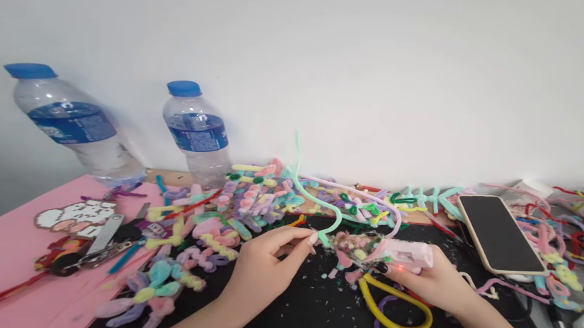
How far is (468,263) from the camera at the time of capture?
0.28m

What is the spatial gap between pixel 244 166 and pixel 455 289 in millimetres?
345

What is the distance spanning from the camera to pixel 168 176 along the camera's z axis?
47.3 cm

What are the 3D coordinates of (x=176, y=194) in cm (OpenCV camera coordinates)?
(-17.3, 6.6, 41.0)

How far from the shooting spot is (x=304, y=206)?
15.52 inches

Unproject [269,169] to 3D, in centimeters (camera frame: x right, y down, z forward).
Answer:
(-3.0, 1.3, 36.7)

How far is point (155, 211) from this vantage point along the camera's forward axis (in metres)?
0.38

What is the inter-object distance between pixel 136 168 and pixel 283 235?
31.6 centimetres

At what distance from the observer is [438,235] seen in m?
0.33

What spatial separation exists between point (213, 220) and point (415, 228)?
1.047 feet

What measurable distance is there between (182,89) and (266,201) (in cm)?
21.3

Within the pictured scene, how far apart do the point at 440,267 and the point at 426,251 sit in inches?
2.06

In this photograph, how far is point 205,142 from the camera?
33.7 centimetres

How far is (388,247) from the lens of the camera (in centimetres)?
21.0

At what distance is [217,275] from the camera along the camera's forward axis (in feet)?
1.00

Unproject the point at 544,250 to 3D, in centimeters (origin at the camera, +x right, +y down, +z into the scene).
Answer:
(37.8, 17.7, 25.3)

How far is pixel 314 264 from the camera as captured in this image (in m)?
0.30
